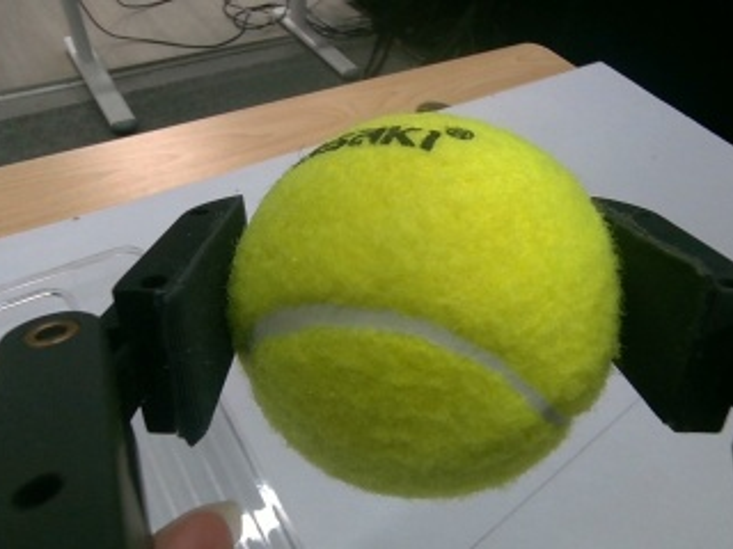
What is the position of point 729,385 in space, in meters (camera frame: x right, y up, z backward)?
(0.059, -0.018, -0.078)

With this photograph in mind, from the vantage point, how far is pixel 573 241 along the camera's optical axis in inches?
3.06

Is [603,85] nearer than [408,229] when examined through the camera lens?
No

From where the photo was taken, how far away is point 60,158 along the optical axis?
0.401 m

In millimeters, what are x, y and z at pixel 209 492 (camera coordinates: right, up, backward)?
(-73, -102, -233)

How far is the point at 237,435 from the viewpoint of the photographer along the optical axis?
252 mm

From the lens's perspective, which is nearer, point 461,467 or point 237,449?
point 461,467

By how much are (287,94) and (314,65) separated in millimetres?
229

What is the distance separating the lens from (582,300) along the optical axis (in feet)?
0.251

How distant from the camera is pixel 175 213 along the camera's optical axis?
13.60 inches

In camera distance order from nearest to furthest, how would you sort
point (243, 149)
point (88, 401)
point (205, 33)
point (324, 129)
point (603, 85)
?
point (88, 401)
point (243, 149)
point (324, 129)
point (603, 85)
point (205, 33)

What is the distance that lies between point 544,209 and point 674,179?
18.81 inches

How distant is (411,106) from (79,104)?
1362 mm

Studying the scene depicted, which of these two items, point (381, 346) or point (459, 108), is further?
point (459, 108)

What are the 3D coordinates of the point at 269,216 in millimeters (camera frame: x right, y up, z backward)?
(-17, 10, -86)

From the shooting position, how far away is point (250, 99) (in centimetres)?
161.6

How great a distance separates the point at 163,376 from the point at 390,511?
19.2cm

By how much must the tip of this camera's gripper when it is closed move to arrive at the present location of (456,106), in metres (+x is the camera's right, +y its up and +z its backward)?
(0.081, 0.161, -0.379)

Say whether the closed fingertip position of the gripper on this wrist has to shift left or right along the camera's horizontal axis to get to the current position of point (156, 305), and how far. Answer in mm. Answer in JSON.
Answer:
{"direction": "left", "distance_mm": 40}

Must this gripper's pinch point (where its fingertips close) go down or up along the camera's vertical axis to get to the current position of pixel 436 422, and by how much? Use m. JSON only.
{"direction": "down", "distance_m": 0.027}

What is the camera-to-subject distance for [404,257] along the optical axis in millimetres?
71

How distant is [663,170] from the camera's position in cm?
47.0

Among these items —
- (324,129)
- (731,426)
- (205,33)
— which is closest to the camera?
(731,426)

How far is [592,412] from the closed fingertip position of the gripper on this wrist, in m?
0.239

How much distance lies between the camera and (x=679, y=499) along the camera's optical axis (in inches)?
10.38

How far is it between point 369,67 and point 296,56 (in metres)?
0.276

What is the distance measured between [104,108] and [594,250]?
1620 millimetres
